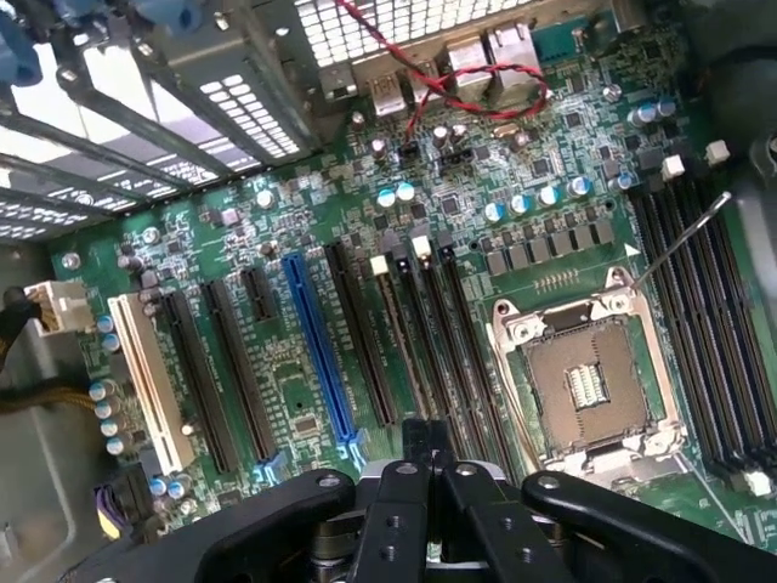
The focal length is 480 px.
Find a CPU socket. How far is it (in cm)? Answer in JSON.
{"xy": [590, 385], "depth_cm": 22.7}
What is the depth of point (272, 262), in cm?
23.0
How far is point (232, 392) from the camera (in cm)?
23.1
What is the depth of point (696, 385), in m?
0.223
